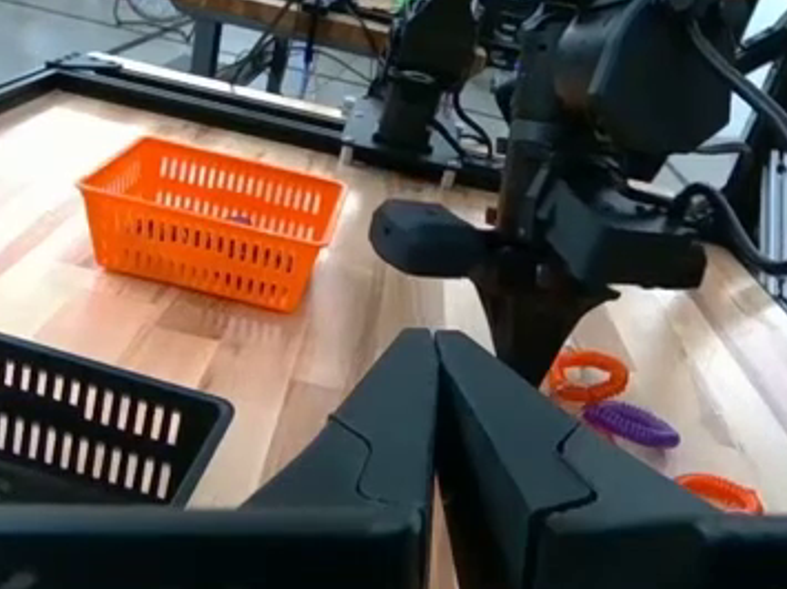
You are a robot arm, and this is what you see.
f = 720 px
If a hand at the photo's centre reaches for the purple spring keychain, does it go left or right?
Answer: Right.
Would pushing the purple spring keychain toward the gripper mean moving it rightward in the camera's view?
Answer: No.
